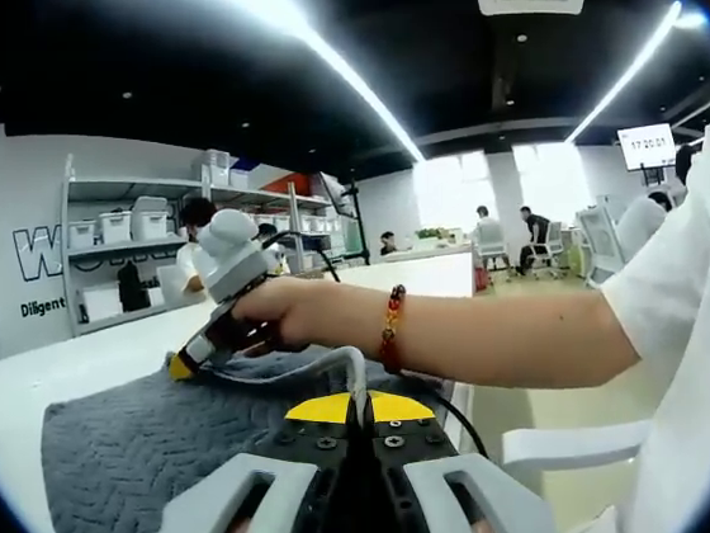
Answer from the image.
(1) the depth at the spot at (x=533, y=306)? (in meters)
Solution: 0.162 meters
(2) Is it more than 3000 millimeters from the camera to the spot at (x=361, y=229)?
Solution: no
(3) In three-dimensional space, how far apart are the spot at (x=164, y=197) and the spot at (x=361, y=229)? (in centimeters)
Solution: 214.7 centimeters
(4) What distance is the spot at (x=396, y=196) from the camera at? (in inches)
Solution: 233.1 inches
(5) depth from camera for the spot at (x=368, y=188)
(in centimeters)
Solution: 614.1 centimeters
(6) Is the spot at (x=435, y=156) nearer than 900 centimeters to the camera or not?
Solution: yes
